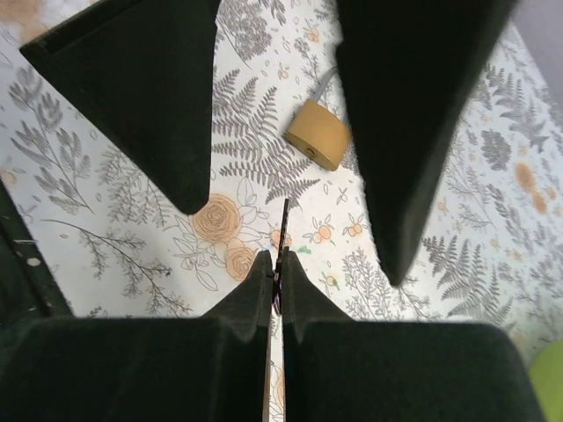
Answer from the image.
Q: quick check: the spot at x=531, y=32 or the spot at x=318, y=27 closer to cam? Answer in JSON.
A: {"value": "spot at x=318, y=27"}
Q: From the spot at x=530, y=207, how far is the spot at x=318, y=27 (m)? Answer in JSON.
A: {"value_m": 0.354}
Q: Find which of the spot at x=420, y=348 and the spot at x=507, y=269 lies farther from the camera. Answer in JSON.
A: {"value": "spot at x=507, y=269"}
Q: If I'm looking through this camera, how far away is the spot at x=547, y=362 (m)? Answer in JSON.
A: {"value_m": 0.360}
